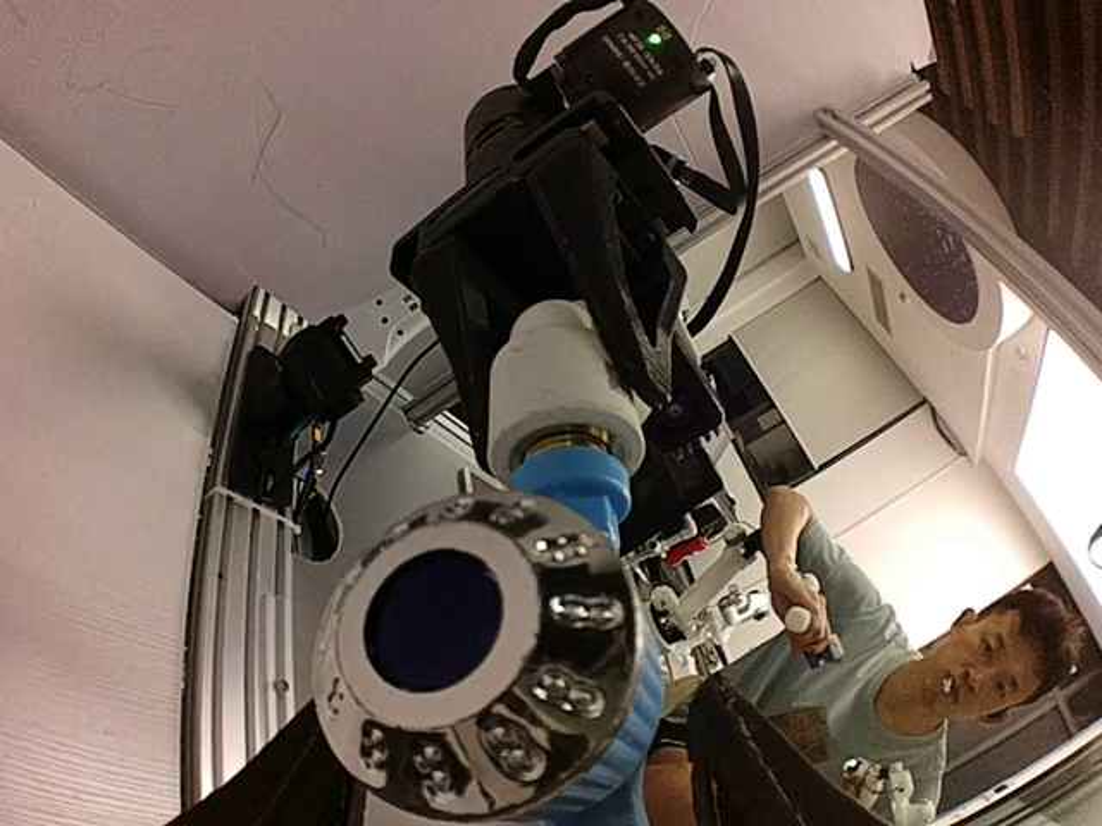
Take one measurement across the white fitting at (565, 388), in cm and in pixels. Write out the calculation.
Actual size ≈ 3.1 cm
Edges: (490, 395), (620, 384)
Apparent size = √((620 - 490)² + (395 - 384)²) = 130 px
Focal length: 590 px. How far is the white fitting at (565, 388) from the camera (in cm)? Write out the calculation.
Distance = focal length × actual size / apparent size = 590 × 3.1 / 130 = 14.1 cm
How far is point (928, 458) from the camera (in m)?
4.03
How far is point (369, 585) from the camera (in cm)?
6.7
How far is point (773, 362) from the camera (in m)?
5.23
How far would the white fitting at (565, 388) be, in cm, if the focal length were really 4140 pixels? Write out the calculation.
Distance = focal length × actual size / apparent size = 4140 × 3.1 / 130 = 98.7 cm
